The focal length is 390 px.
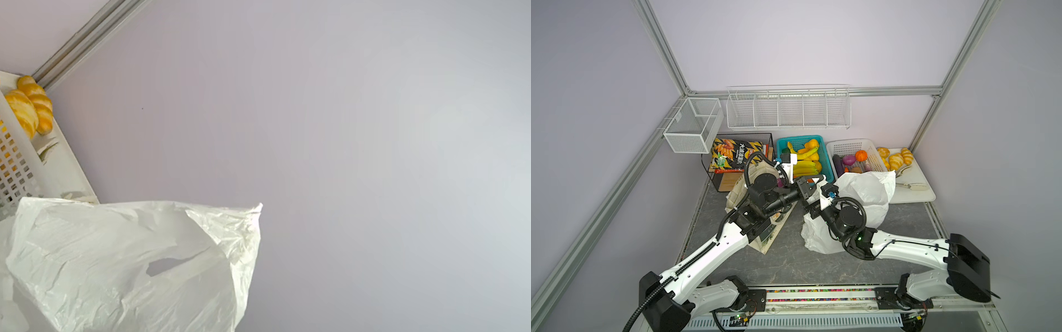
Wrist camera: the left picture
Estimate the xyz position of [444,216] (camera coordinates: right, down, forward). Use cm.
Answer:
(27.4, 7.6, 69.0)

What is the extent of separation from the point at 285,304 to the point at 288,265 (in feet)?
0.214

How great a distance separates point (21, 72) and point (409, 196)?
30.61 inches

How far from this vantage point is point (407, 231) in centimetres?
69.6

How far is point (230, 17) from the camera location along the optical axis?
735 millimetres

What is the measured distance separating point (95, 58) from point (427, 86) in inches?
24.62

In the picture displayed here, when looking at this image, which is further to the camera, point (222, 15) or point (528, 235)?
point (222, 15)

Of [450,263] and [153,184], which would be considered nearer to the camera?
[450,263]

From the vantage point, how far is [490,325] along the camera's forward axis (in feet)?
2.229

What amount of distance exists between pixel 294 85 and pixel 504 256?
1.341 ft

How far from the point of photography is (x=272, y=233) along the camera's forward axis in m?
0.720

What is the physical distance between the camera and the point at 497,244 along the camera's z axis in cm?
68.0

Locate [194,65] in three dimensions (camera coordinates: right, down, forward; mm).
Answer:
(-143, -183, 742)

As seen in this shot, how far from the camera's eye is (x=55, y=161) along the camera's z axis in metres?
0.688

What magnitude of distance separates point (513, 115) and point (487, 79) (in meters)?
0.064

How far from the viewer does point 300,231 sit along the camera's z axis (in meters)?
0.716

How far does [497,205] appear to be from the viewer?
2.236 ft

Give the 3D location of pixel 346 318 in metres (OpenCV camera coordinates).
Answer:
(0.129, 0.244, 0.705)

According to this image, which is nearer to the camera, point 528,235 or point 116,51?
point 528,235

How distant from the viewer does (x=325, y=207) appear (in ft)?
2.334

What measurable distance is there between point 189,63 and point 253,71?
0.129m
